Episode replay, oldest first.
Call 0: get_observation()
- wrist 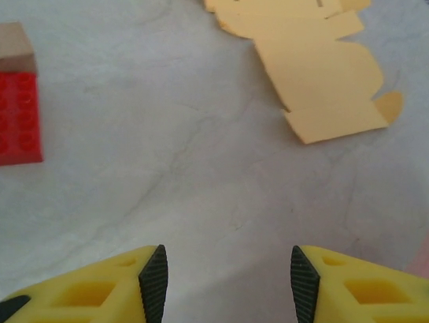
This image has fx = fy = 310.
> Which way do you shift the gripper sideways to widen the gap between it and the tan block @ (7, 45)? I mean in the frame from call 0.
Right
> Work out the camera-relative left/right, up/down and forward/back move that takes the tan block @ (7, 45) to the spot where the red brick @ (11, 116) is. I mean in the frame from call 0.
Right 1 cm, down 5 cm, back 1 cm
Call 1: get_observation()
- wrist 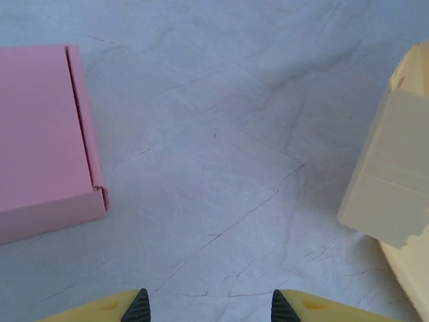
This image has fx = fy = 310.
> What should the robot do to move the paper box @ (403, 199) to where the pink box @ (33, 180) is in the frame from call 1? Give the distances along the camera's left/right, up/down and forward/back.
Left 19 cm, up 1 cm, back 1 cm
